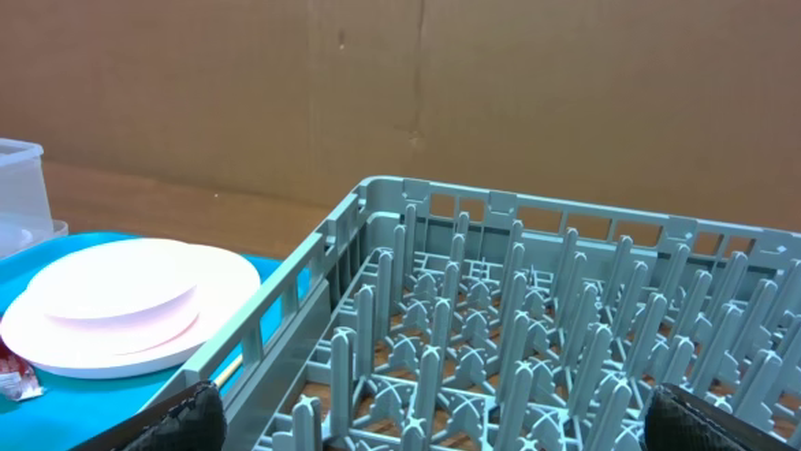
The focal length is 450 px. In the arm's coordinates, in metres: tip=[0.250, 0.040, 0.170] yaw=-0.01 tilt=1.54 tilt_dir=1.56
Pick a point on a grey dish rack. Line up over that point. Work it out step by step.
Grey dish rack: at (763, 328)
Spot straight below the gripper: below the image
Offset right in the image ~ 0.313 m
Offset up in the image ~ 0.257 m
Image right, in the arm's axes = (cos(yaw), sin(yaw)) = (cos(-0.01), sin(-0.01)) = (1.000, -0.010)
Image up, in the arm's axes = (-sin(yaw), cos(yaw)) = (0.010, 1.000)
Move = offset right * image right + offset up * image up = 0.313 * (1.000, -0.010) + 0.257 * (0.010, 1.000) = (0.316, 0.254) m
Goal = tip + move = (0.250, 0.040) + (0.316, 0.254) = (0.566, 0.294) m
Distance to move = sqrt(0.316**2 + 0.254**2) = 0.405 m
Already lined up (within 0.02 m)? 0.405 >= 0.02, so no
